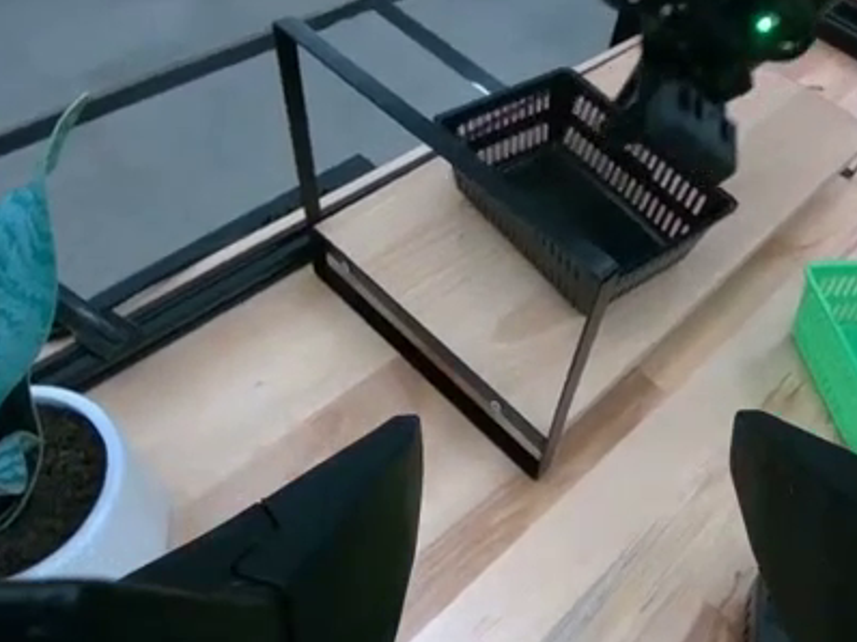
- The black basket at pixel 595,197 is fixed in place; which horizontal direction should the white pot at pixel 115,541 be shifted to reach it?
- Right
- Seen from the camera, does the white pot at pixel 115,541 have to move closer or farther to get over to the black basket at pixel 595,197?
- Farther
- For reaching the black basket at pixel 595,197, does the white pot at pixel 115,541 go up or down in the picture?
- Up
